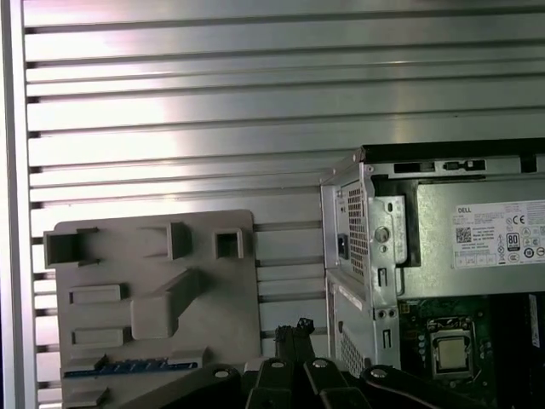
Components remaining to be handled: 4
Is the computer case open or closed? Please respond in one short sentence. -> The computer case is open, with its interior exposed.
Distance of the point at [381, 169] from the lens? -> 21.5 centimeters
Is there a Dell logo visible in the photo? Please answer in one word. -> Yes
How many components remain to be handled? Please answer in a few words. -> 4 components
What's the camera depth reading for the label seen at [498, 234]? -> 22.5 centimeters
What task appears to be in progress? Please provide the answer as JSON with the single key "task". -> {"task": "assembling or disassembling a desktop computer"}
